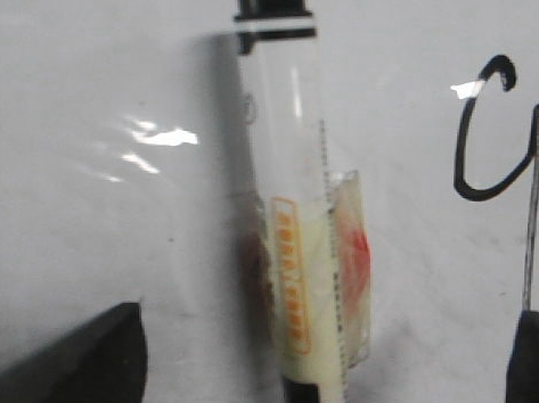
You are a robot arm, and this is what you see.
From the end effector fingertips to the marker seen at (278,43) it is 6 centimetres.
